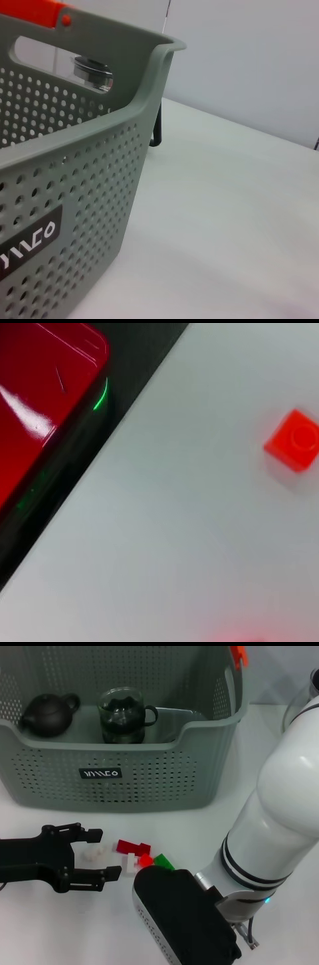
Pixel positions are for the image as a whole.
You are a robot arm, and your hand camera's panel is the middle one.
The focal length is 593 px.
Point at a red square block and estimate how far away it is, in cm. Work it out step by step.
Position in the image: (296, 440)
Endpoints: (282, 462), (312, 421)
Apparent size = √((312 − 282)² + (462 − 421)²) = 51 px
Real size ≈ 1.7 cm
Distance from the camera = focal length × real size ÷ apparent size = 593 × 1.7 ÷ 51 = 19.8 cm
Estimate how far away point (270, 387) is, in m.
0.210
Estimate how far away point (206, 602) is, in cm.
19.6
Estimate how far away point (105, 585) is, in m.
0.195
